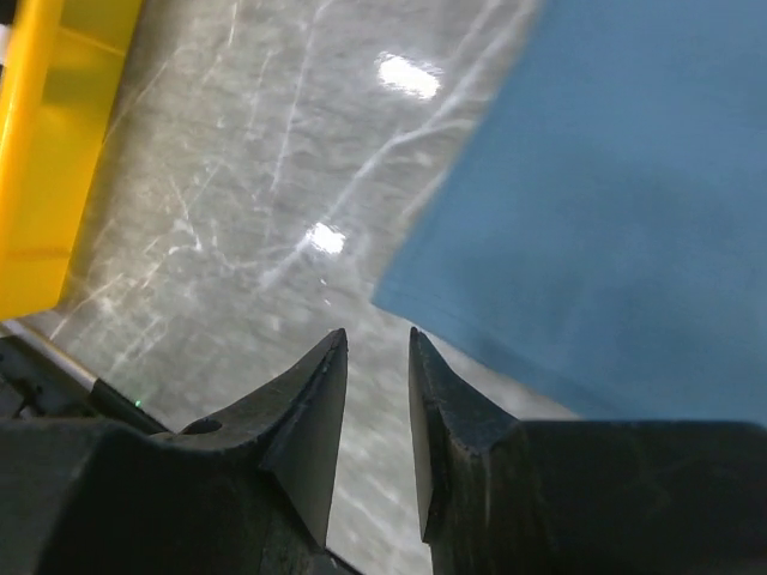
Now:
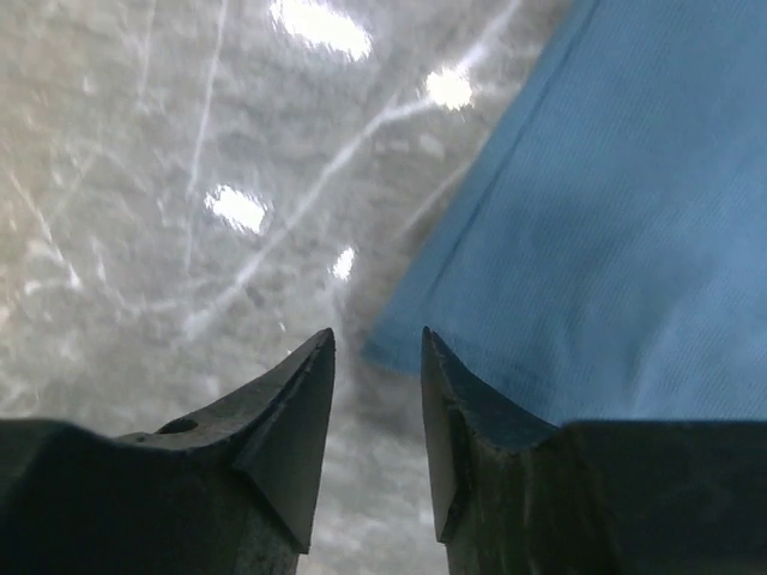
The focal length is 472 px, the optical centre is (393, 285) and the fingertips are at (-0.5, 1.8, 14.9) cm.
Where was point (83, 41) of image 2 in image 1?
[220, 97]
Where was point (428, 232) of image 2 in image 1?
[418, 216]
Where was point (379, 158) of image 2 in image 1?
[389, 167]
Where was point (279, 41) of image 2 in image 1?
[332, 95]
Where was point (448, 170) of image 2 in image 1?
[433, 174]
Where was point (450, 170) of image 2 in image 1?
[434, 174]
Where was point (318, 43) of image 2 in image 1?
[355, 96]
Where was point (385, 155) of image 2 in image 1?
[393, 165]
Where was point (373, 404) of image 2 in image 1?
[380, 340]
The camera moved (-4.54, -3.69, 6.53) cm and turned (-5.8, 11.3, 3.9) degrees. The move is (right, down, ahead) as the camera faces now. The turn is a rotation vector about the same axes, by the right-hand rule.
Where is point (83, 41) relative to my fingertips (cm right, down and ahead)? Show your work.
In image 1: (220, 97)
Lens distortion: small
Without the rotation = (220, 97) rotated by (5.8, -11.3, -3.9) degrees = (75, 33)
Parallax in x = 75 - 83 = -8 px, too small to triangulate
Depth ~ 15.1 cm
Right of the camera ~ -10.1 cm
Down from the camera ~ -7.9 cm
Offset = (right, down, depth) - fingertips = (-10.1, -7.9, 15.1) - (-0.5, 1.8, 14.9) = (-9.6, -9.7, 0.2) cm
Between the fingers? no
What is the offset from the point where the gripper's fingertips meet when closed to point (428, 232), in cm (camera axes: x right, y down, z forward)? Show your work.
In image 1: (418, 216)
Lens distortion: small
Without the rotation = (418, 216) rotated by (5.8, -11.3, -3.9) degrees = (317, 167)
Parallax in x = 317 - 428 = -111 px
Pixels from centre = 317 - 393 = -76 px
Depth = (focal length * move right - pixels from centre * move ahead) / parallax = (472 * (-4.54) - (-76) * 6.53) / (-111) = (-2142.88 - (-496.28)) / (-111) = -1646.6 / (-111) = 14.8 cm
Right of the camera = (x - centre x) * depth / focal length = (428 - 393) * 14.8 / 472 = 1.1 cm
Down from the camera = (y - centre y) * depth / focal length = (232 - 285) * 14.8 / 472 = -1.7 cm
Offset = (right, down, depth) - fingertips = (1.1, -1.7, 14.8) - (-0.5, 1.8, 14.9) = (1.6, -3.5, -0.1) cm
Between the fingers? no
